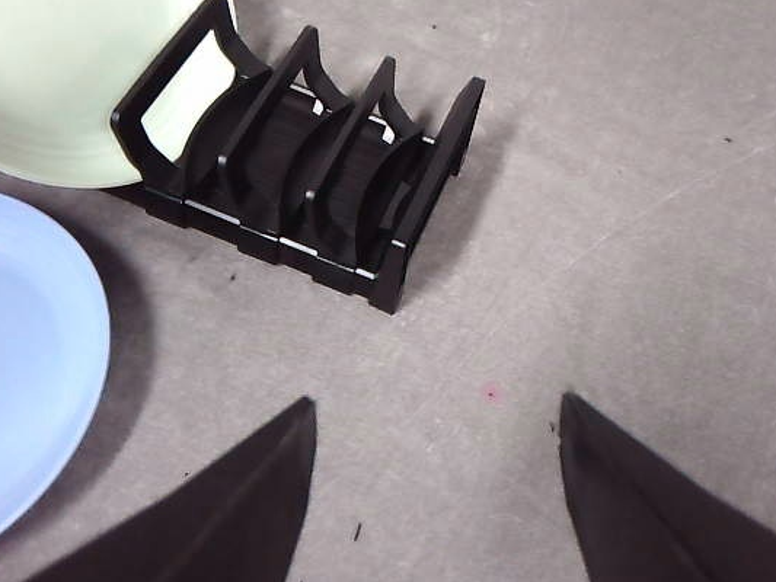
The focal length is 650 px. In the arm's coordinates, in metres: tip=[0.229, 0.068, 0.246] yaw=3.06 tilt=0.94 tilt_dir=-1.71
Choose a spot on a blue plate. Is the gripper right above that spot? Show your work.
Blue plate: at (35, 309)
Where the gripper would land: (398, 573)
Error right in the picture ≈ -0.193 m
Error up in the picture ≈ 0.120 m
Picture right, in the arm's axes = (cos(yaw), sin(yaw)) = (cos(3.06), sin(3.06)) = (-0.997, 0.082)
Picture up, in the arm's axes = (-sin(yaw), cos(yaw)) = (-0.082, -0.997)
Move = error right · picture right + error up · picture up = -0.193 · (-0.997, 0.082) + 0.120 · (-0.082, -0.997) = (0.183, -0.135) m
New position = tip + move = (0.229, 0.068) + (0.183, -0.135) = (0.412, -0.067) m
Distance to move = √(0.183² + (-0.135)²) = 0.227 m
Lined up (within 0.02 m)? 0.227 ≥ 0.02, so no
